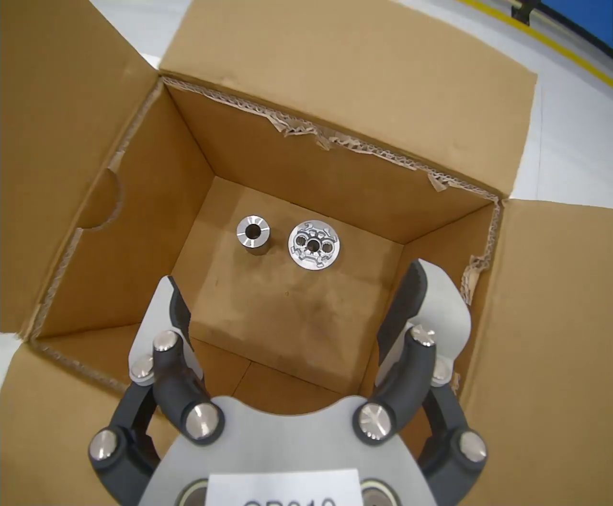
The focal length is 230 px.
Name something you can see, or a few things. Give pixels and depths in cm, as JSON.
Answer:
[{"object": "open cardboard box", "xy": [335, 158], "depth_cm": 20.7}, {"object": "short metal sleeve", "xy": [254, 235], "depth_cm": 28.7}, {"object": "flat metal disc", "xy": [315, 249], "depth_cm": 27.0}]

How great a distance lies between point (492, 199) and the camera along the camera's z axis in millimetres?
179

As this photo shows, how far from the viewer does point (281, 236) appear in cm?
32.1

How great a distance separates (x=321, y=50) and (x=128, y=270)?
0.891ft

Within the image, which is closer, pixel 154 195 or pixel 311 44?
pixel 311 44

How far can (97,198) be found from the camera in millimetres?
176

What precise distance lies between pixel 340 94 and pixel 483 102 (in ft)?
0.40

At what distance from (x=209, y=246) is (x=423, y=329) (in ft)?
0.97

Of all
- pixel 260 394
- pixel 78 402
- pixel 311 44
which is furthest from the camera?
pixel 260 394

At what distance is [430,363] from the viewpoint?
0.212ft

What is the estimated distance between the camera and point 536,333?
15.7cm

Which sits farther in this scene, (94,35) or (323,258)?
(323,258)

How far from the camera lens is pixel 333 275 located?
314 mm

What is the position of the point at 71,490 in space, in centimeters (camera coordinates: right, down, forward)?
(-14.4, 14.7, 12.9)

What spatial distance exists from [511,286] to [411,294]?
0.468ft

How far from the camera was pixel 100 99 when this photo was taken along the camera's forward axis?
157mm

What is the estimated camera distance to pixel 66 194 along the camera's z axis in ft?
0.51

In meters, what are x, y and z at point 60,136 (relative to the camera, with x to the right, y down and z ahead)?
(-0.161, -0.082, 0.143)
